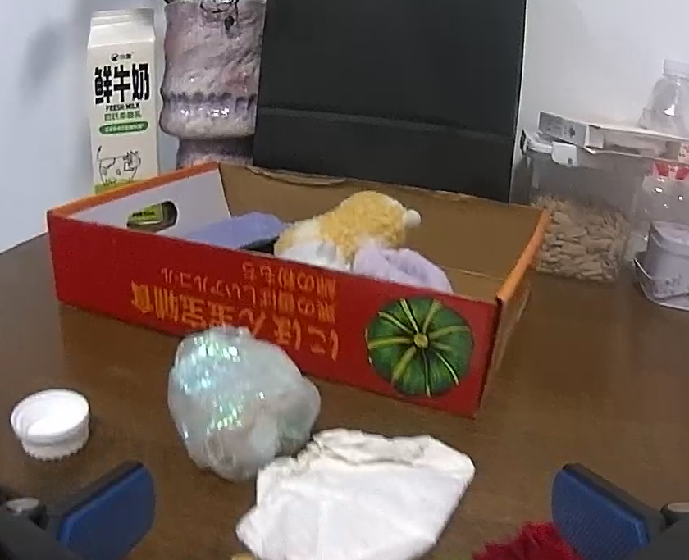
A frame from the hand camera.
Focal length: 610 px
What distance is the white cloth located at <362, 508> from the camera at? 22.6 cm
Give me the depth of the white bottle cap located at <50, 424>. 26.3 cm
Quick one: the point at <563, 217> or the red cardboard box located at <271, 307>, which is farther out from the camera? the point at <563, 217>
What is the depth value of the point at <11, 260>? 51.5 cm
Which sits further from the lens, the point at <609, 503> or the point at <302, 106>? the point at <302, 106>
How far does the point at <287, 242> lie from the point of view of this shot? 42.8 cm
